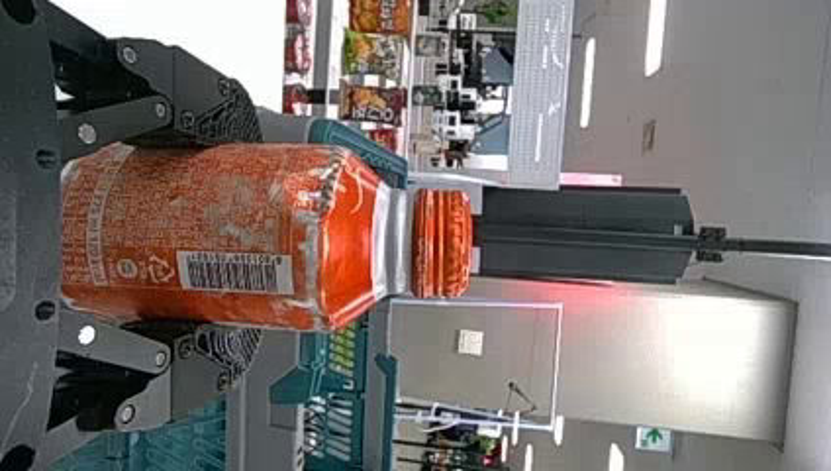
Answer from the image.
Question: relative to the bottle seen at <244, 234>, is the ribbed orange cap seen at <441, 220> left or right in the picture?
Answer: right

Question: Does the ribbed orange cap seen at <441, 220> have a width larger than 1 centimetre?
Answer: yes

